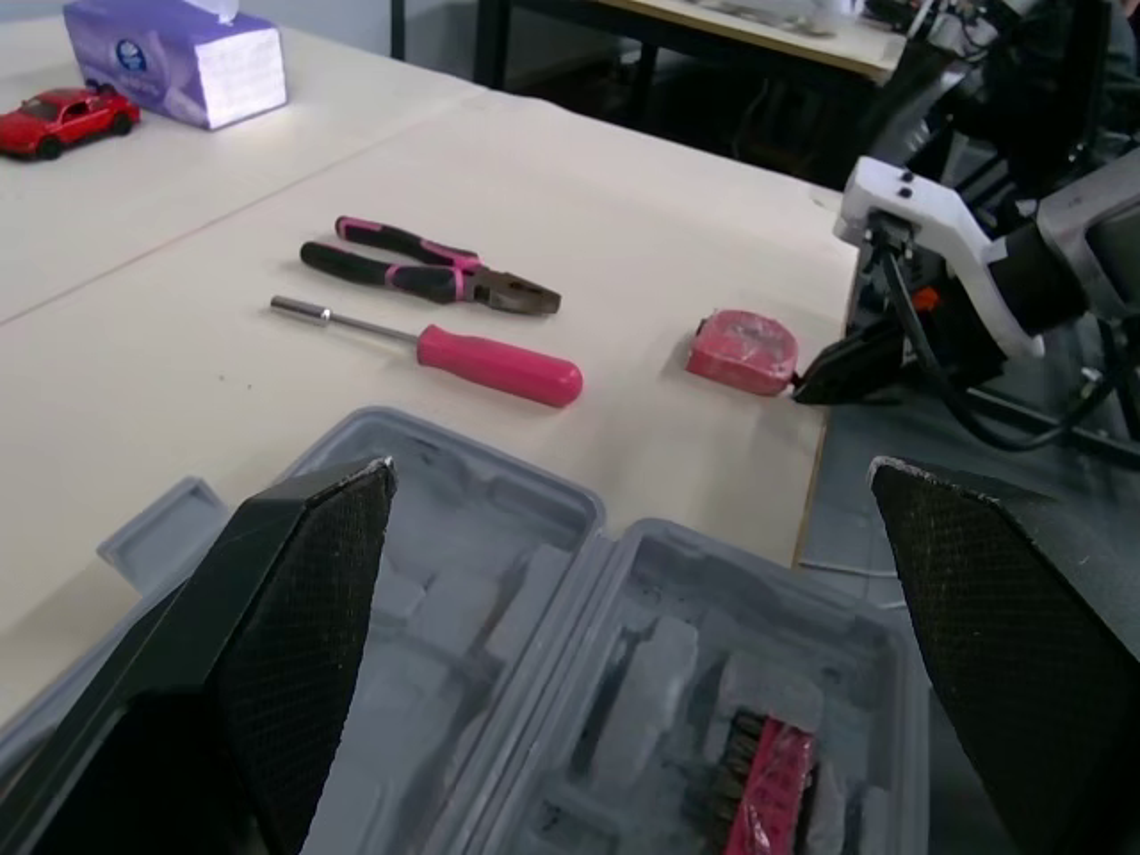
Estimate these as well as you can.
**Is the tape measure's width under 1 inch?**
No.

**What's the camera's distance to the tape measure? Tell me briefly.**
The depth is 15.9 inches.

